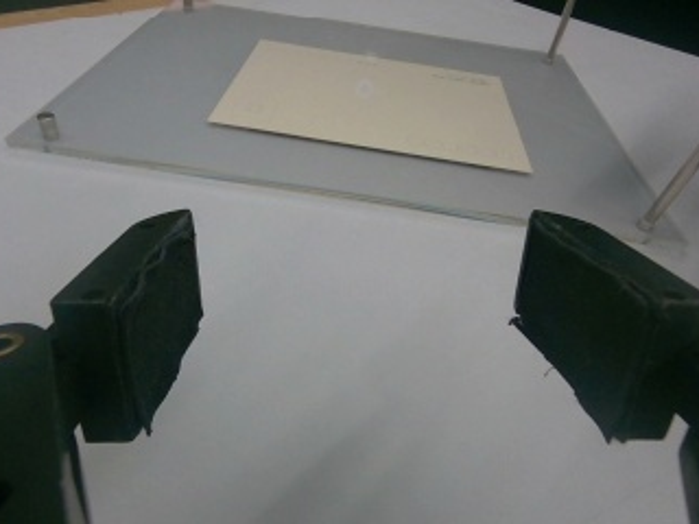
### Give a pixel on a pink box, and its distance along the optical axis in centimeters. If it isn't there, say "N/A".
N/A

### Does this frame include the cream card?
Yes

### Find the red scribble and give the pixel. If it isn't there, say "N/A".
N/A

